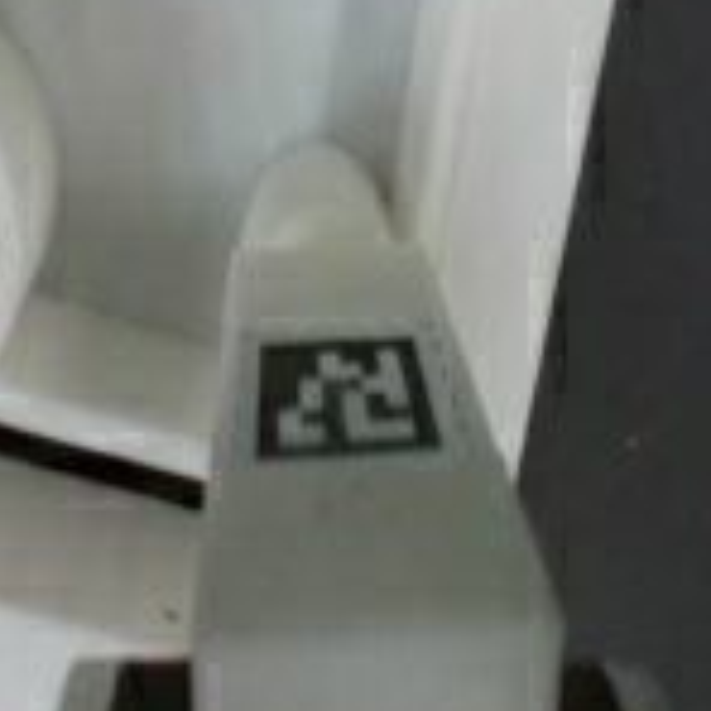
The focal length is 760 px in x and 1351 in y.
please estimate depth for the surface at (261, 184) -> 148 mm
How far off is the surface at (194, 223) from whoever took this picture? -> 151 mm
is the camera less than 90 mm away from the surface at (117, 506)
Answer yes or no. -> No
